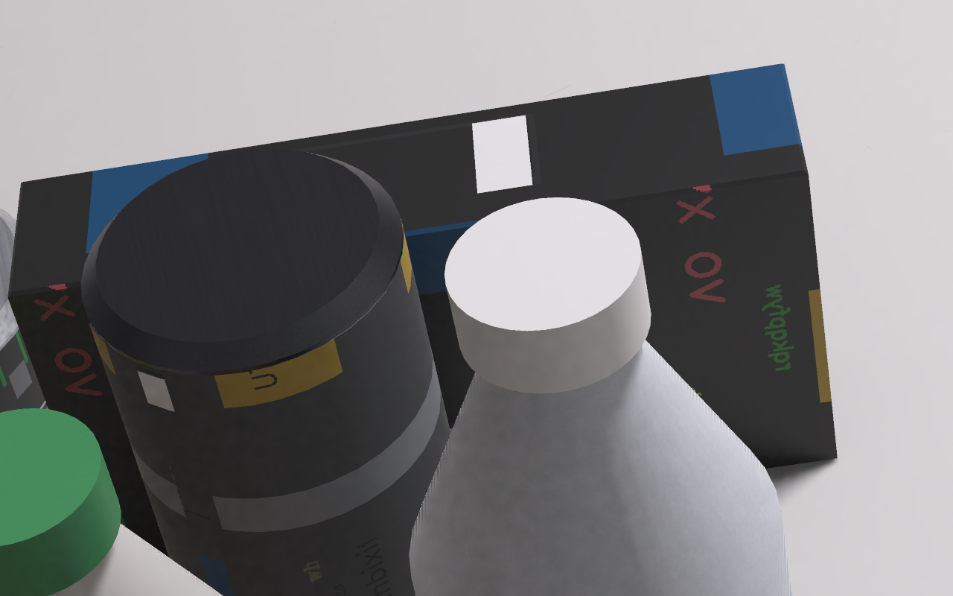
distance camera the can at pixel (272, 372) 53.8cm
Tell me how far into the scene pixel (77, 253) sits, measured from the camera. 61.6cm
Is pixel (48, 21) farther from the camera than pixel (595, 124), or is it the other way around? Pixel (48, 21)
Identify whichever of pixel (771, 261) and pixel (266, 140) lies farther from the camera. Pixel (266, 140)
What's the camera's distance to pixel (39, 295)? 61.0cm
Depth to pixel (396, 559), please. 58.3cm
